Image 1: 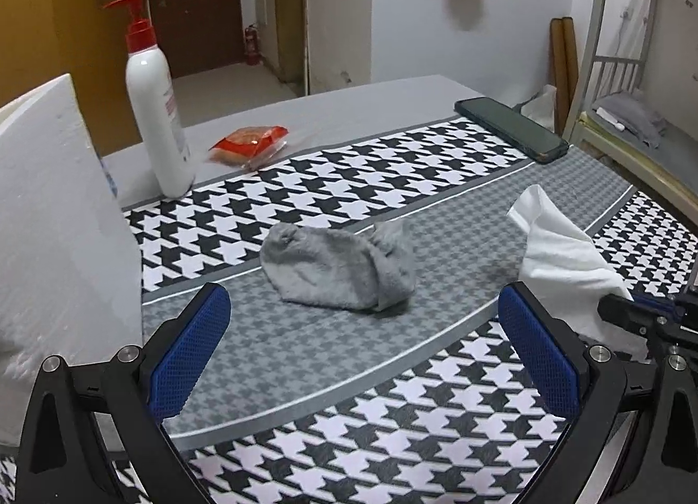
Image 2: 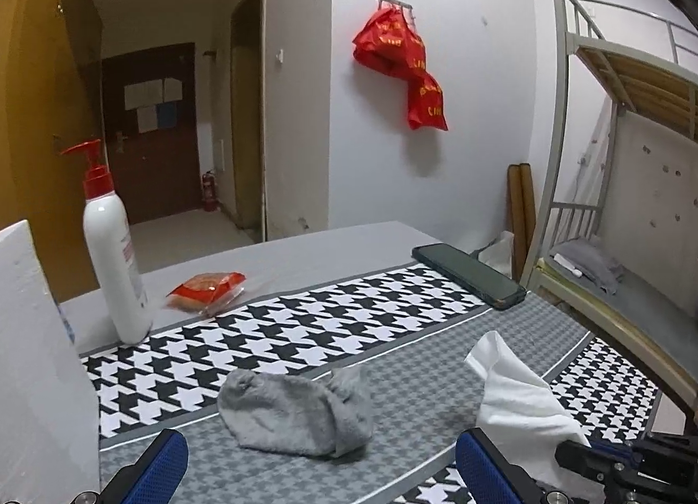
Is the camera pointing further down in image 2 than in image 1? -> no
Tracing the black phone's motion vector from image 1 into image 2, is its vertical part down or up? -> down
